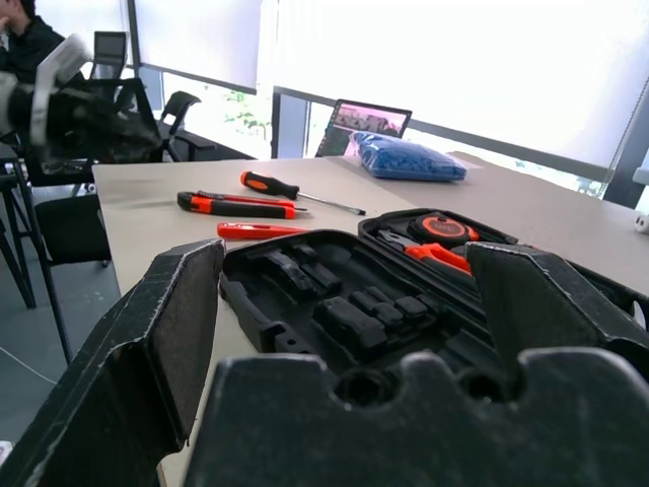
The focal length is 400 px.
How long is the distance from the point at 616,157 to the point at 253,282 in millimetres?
816

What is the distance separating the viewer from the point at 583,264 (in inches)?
17.80

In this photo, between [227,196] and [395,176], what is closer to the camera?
[227,196]

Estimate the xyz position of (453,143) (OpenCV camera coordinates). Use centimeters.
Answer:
(35.3, -25.7, 104.8)

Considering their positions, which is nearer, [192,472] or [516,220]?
[192,472]

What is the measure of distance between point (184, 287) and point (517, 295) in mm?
63

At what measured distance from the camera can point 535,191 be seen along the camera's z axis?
72.0 centimetres

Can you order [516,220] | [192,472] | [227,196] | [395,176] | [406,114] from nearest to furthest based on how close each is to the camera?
[192,472]
[227,196]
[516,220]
[395,176]
[406,114]

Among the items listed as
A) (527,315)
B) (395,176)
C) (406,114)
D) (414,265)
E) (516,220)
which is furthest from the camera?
(406,114)

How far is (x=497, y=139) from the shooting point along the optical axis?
37.77 inches

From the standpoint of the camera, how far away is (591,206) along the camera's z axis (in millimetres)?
663

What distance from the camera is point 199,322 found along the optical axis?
3.09 inches

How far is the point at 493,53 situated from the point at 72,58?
0.903 m

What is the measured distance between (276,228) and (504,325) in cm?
34.7

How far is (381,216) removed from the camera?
43.7 centimetres

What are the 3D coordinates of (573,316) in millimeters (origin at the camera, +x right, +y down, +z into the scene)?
(40, 12, 63)

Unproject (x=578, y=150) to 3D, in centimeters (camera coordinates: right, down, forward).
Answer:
(54.3, -19.0, 83.1)

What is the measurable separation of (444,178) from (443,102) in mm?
475

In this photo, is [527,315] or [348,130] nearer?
[527,315]

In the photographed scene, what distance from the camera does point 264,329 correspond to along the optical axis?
9.52 inches

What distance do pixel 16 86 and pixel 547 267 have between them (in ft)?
1.488

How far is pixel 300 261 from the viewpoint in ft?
1.155

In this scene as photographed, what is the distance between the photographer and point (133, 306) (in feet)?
0.206
